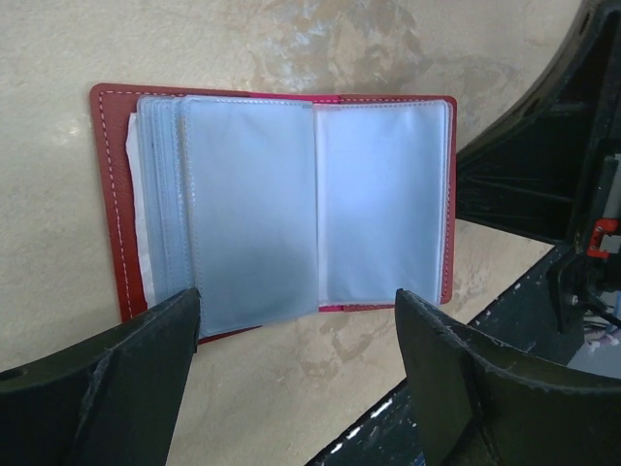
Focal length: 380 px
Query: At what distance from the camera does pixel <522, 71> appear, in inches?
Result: 10.8 in.
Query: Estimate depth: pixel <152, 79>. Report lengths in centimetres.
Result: 13.9 cm.
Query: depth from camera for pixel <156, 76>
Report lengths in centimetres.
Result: 14.0 cm.
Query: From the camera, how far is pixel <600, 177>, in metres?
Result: 0.147 m.
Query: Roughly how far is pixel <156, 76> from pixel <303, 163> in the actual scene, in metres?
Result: 0.065 m.
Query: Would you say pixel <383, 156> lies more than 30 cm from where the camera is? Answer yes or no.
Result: No.
